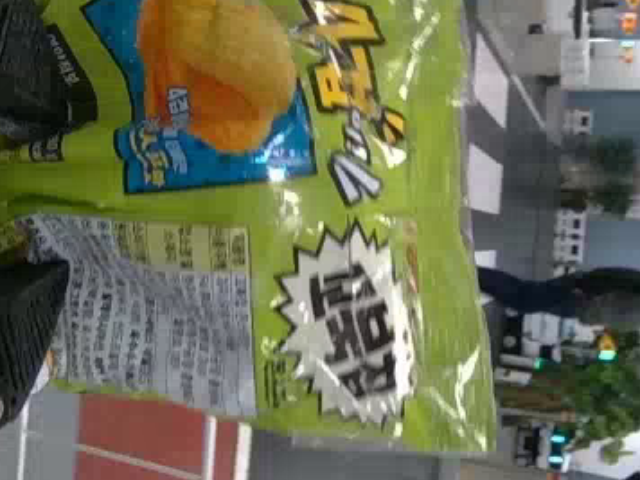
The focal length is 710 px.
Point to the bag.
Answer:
(266, 11)

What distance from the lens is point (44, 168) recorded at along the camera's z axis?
15.9 centimetres

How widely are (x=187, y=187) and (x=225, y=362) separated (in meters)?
0.040

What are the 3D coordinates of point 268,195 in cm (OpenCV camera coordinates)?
(-1.1, -1.0, 14.9)

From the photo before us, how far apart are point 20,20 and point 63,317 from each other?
0.222 ft

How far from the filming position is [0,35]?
0.137 meters

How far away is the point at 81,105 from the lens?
157mm

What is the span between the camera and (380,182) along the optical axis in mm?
168

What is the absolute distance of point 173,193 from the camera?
14.8 cm

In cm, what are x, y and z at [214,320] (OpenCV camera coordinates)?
(-2.3, 1.7, 15.5)

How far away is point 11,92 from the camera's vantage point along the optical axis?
0.143 m

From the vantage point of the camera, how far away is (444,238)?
18.7 cm

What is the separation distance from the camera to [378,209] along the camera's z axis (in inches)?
6.60

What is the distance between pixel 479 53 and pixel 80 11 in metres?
5.962
